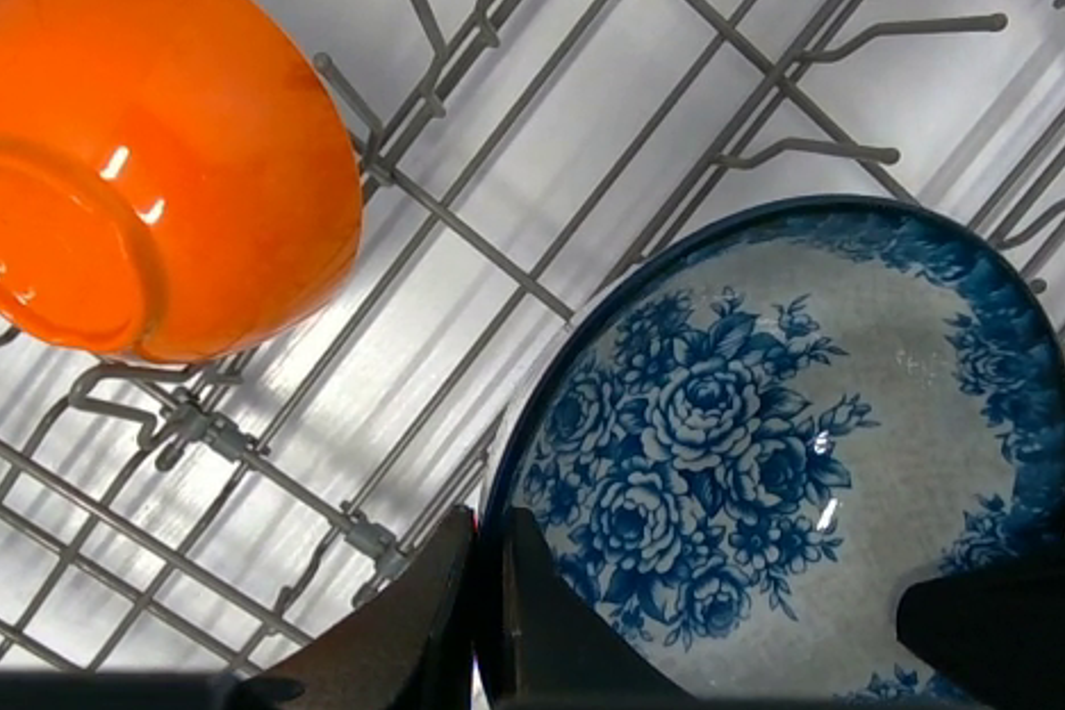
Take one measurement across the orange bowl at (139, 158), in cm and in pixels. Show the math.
Physical span ~ 10.2 cm
Edge pixels: (6, 317), (261, 11)
Apparent span = sqrt((261 - 6)**2 + (317 - 11)**2) = 398 px
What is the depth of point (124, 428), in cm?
32.8
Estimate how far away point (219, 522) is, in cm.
34.3
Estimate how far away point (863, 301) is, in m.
0.173
